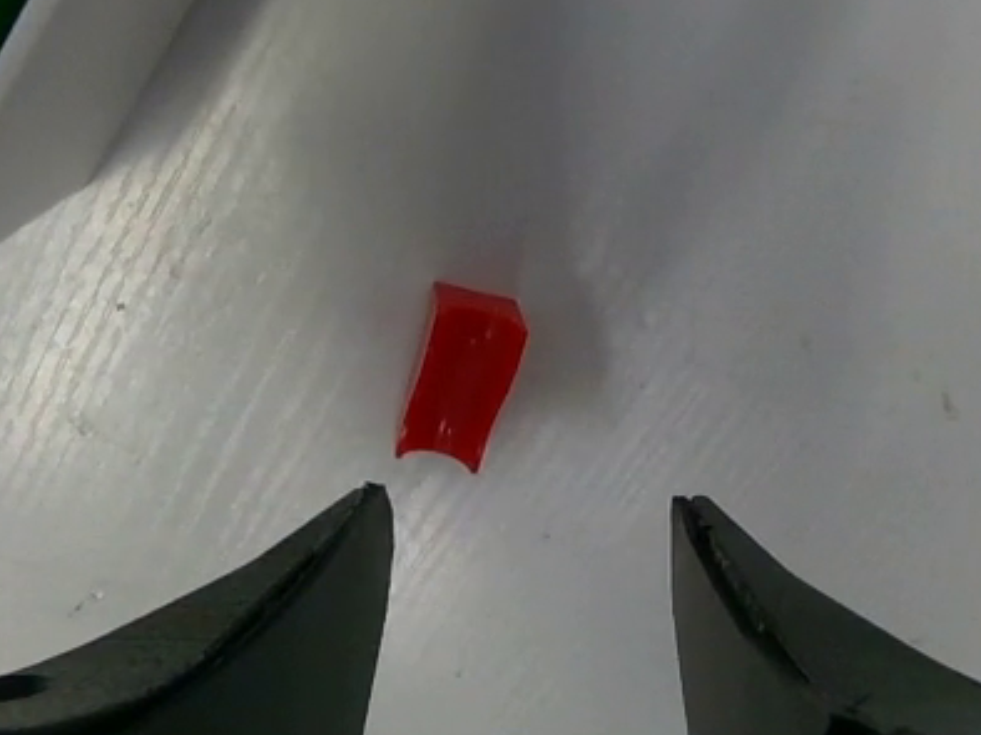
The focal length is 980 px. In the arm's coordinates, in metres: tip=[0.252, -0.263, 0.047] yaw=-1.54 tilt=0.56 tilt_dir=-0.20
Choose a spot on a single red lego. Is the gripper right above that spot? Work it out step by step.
Single red lego: pixel (461, 374)
Spot straight below the gripper: (507, 417)
Error right in the image: about -0.009 m
Error up in the image: about 0.013 m
Image right, in the arm's axes = (cos(yaw), sin(yaw)) = (cos(-1.54), sin(-1.54)) = (0.031, -1.000)
Image up, in the arm's axes = (-sin(yaw), cos(yaw)) = (1.000, 0.031)
Move = error right * image right + error up * image up = -0.009 * (0.031, -1.000) + 0.013 * (1.000, 0.031) = (0.013, 0.009) m
New position = tip + move = (0.252, -0.263) + (0.013, 0.009) = (0.265, -0.254) m
Length of the move = sqrt(0.013^2 + 0.009^2) = 0.016 m
Lined up (within 0.02 m)? 0.016 < 0.02, so yes
